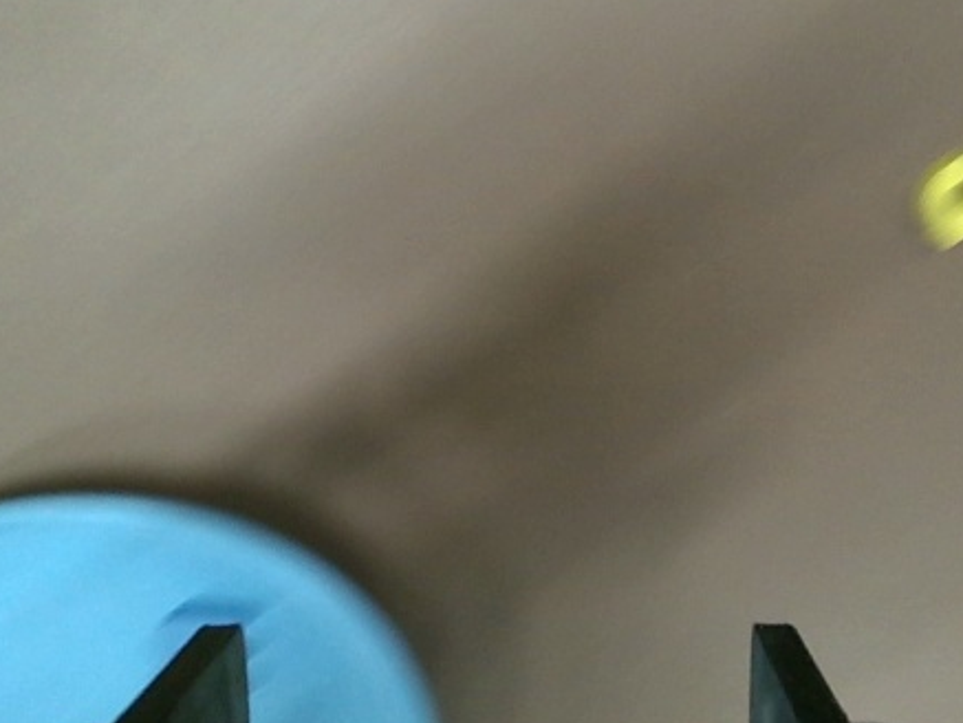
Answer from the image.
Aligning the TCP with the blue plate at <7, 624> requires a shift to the left.
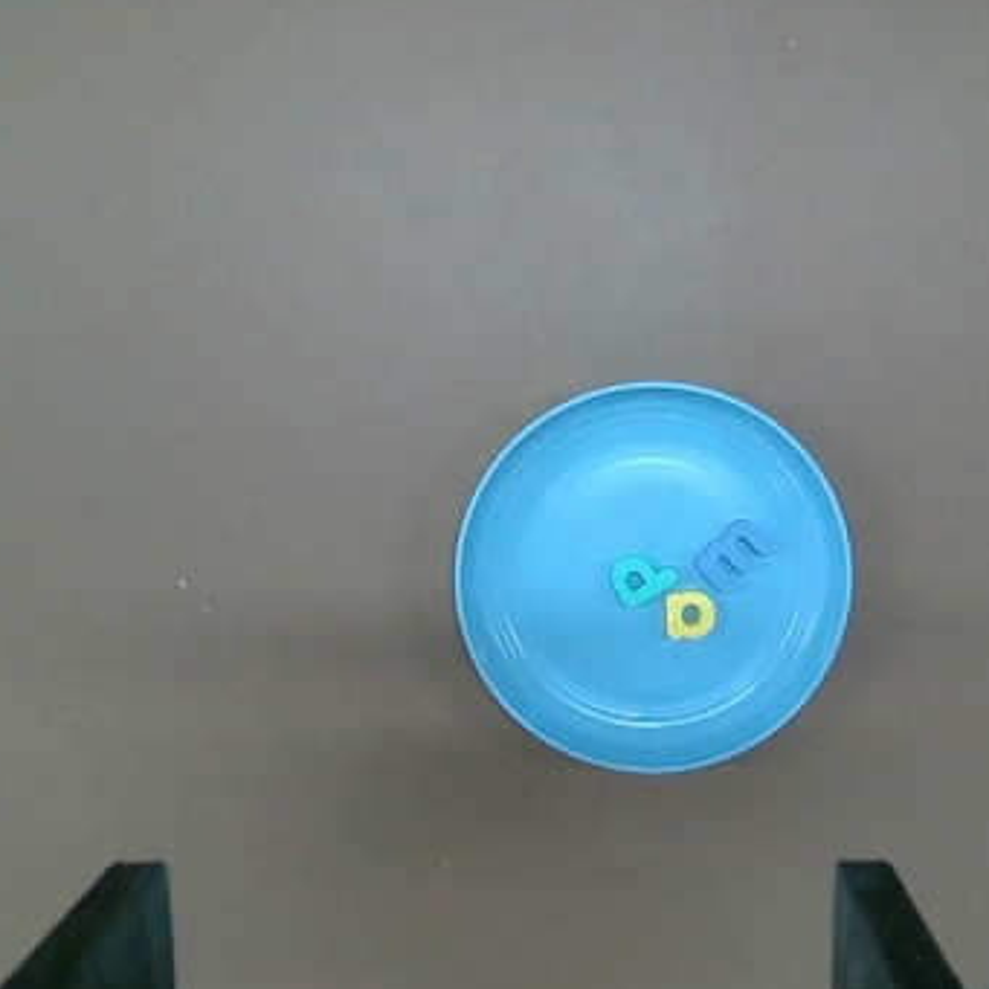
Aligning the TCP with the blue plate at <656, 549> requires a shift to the right.
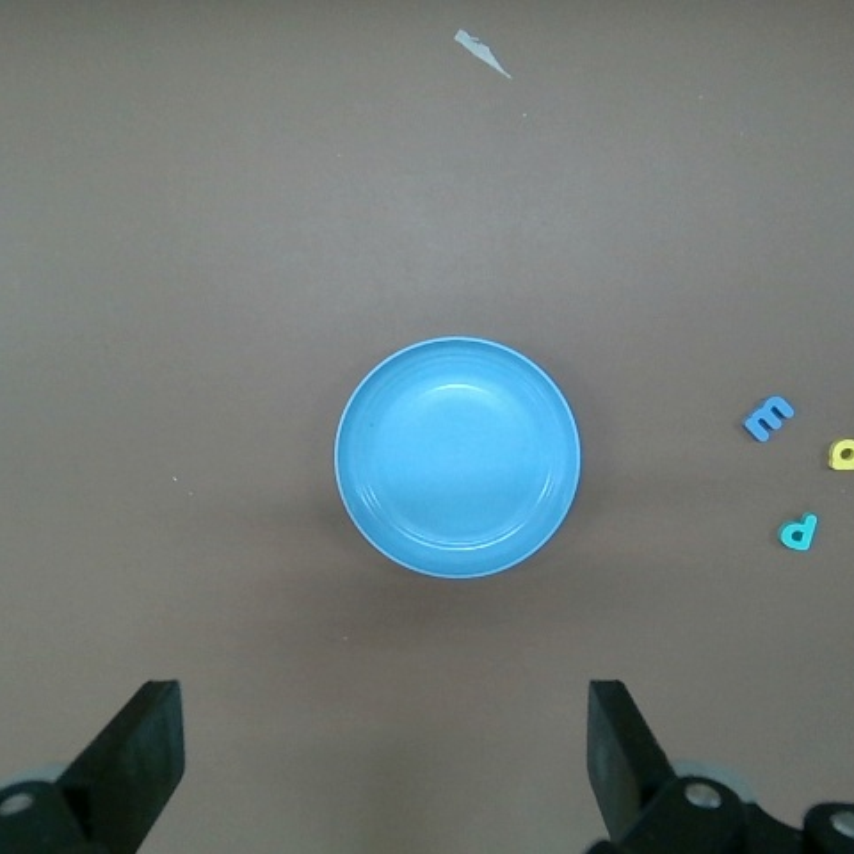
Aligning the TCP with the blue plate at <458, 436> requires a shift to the right.
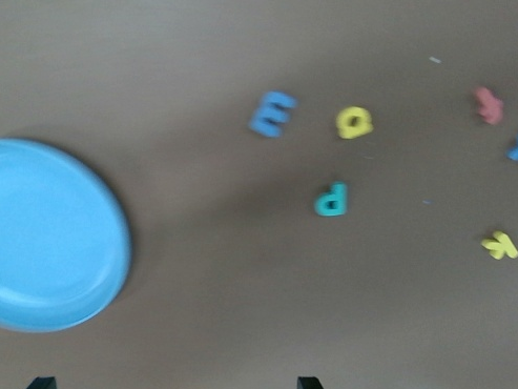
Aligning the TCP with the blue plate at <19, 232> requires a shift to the left.
